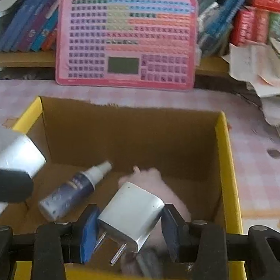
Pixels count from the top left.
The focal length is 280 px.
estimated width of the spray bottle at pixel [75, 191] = 3 centimeters
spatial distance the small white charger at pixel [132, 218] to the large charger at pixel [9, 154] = 8 centimeters
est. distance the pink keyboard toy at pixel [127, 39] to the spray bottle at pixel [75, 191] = 39 centimeters
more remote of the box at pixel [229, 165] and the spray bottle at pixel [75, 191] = the spray bottle
